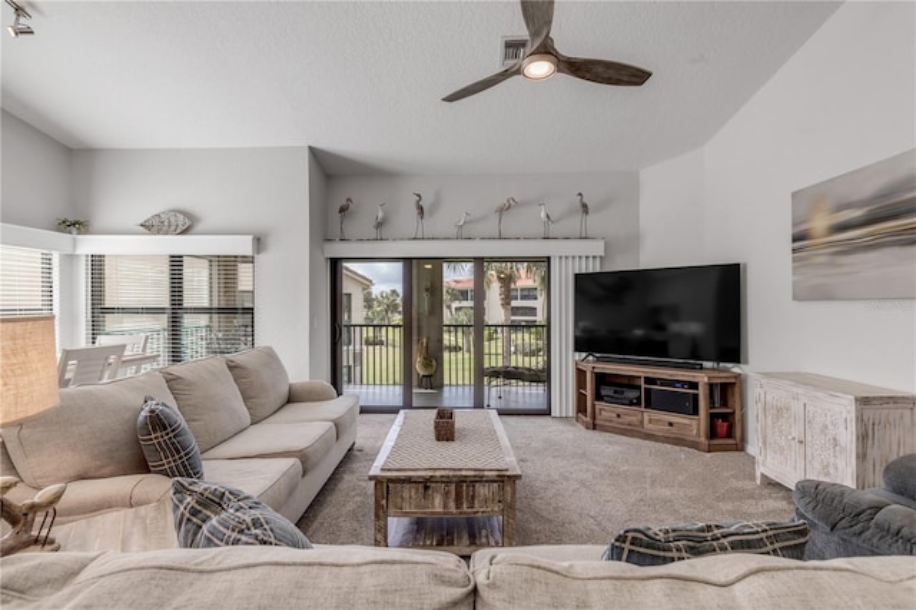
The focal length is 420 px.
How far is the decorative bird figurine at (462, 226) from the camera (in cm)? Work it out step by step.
Endpoints: (466, 211), (457, 238)
Real size ≈ 33.9 cm
Size in the image = √((466 - 457)² + (238 - 211)²) = 28 px
Distance from the camera = focal length · real size / size in the image = 420 · 33.9 / 28 = 508.5 cm
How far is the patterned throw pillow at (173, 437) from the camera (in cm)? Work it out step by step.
Endpoints: (148, 396), (182, 478)
Real size ≈ 37.2 cm
Size in the image = √((182 - 148)² + (478 - 396)²) = 89 px
Distance from the camera = focal length · real size / size in the image = 420 · 37.2 / 89 = 175.6 cm
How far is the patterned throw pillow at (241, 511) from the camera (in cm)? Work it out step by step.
Endpoints: (176, 539), (309, 539)
Real size ≈ 28.8 cm
Size in the image = 309 - 176 = 133 px
Distance from the camera = focal length · real size / size in the image = 420 · 28.8 / 133 = 90.9 cm
